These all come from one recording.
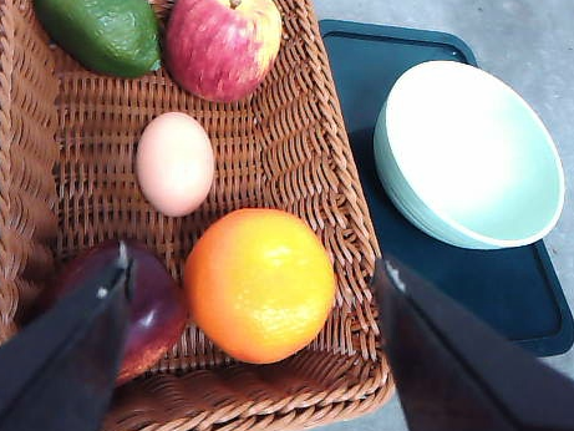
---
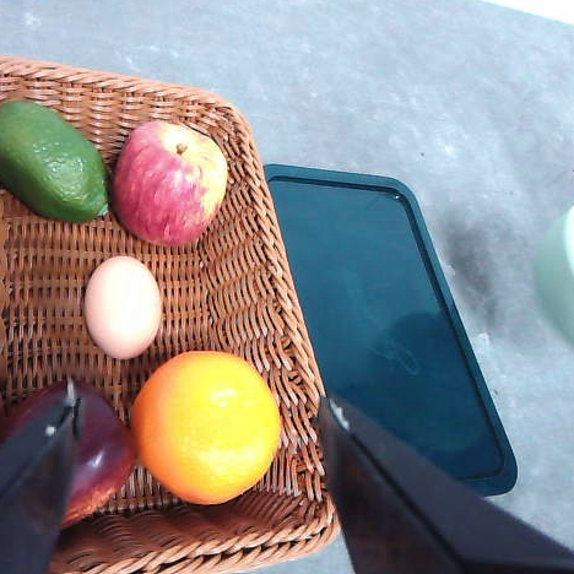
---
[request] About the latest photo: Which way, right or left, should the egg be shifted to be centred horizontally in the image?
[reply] Right.
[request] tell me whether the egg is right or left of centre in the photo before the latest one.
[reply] Left.
